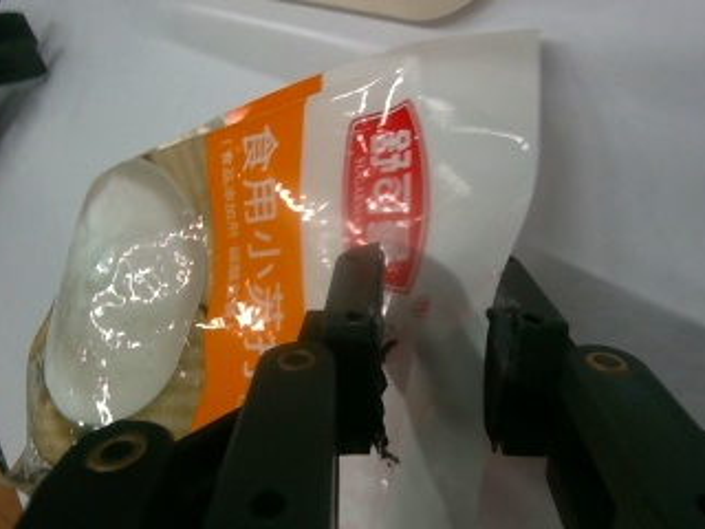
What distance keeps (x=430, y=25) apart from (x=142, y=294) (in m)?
0.13

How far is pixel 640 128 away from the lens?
112 millimetres

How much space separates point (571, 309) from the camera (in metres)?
0.11

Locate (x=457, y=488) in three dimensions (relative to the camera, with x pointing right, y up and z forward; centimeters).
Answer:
(2.5, -5.4, 11.3)

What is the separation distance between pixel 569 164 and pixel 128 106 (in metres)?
0.24

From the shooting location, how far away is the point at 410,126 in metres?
0.10

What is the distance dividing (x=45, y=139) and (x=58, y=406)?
0.722ft

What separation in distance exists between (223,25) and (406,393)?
20.3cm

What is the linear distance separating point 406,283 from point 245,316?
56mm

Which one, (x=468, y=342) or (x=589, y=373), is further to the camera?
(x=468, y=342)

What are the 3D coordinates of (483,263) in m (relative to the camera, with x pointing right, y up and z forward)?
(0.026, 0.000, 0.093)

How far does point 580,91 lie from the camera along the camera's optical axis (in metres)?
0.12

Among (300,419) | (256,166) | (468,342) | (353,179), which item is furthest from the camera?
(256,166)

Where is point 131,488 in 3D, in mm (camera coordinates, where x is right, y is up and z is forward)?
(-24, -24, 53)

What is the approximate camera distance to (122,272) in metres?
0.17

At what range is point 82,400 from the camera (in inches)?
6.66

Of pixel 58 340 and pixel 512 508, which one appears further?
pixel 58 340

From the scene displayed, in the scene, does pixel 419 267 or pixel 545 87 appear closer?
pixel 419 267

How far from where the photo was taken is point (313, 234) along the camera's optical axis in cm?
11.9

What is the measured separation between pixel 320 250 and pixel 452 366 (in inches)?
1.68

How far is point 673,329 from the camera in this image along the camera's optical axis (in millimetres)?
98

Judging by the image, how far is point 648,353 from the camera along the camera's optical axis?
3.92 inches

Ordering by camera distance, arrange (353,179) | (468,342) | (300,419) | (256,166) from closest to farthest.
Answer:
(300,419) → (468,342) → (353,179) → (256,166)
